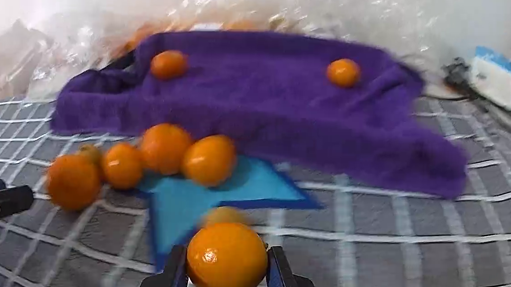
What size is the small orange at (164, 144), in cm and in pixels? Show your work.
Actual size ≈ 3.7 cm
Edges: (153, 171), (173, 125)
Size in the image = √((173 − 153)² + (171 − 125)²) = 50 px
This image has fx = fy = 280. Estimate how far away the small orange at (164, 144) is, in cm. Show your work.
Depth = focal length × actual size ÷ size in the image = 280 × 3.7 ÷ 50 = 20.7 cm
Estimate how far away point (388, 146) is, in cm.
15.9
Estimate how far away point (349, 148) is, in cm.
17.2
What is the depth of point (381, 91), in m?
0.223
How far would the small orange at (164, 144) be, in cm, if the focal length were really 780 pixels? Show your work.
Depth = focal length × actual size ÷ size in the image = 780 × 3.7 ÷ 50 = 57.7 cm
